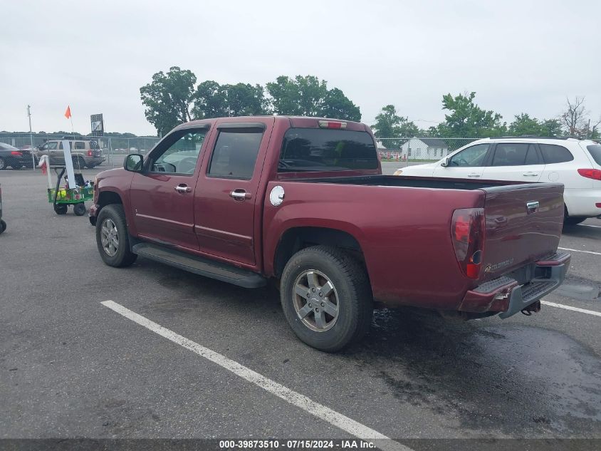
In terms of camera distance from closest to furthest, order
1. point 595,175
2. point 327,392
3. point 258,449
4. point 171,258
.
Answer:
point 258,449 < point 327,392 < point 171,258 < point 595,175

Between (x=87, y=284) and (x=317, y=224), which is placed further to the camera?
(x=87, y=284)

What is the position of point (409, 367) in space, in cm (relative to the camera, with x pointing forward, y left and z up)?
(362, -82, -106)

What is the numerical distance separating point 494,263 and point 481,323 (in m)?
1.63

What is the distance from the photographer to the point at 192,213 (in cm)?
480

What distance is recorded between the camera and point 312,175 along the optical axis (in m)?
4.55

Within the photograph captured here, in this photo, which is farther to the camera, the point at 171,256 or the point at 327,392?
the point at 171,256

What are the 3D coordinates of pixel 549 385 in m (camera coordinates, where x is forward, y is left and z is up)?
(3.36, -1.74, -1.12)

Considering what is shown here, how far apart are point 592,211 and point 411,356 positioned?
20.5 feet

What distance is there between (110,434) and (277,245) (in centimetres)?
187

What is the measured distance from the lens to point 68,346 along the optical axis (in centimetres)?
384

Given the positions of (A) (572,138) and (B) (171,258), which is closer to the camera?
(B) (171,258)

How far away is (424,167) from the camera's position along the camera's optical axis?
418 inches

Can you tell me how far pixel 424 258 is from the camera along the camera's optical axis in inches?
122

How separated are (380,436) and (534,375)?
4.82 feet

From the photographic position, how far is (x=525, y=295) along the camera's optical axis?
11.3ft

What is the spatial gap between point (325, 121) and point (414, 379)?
98.6 inches

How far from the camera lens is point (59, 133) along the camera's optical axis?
44.0 meters

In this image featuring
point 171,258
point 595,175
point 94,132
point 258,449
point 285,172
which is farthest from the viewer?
point 94,132

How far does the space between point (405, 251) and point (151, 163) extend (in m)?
3.43

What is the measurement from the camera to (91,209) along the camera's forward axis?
6693 mm

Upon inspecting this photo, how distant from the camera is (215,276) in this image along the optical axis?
14.8ft

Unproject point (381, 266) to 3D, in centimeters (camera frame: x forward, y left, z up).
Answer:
(333, -56, -28)
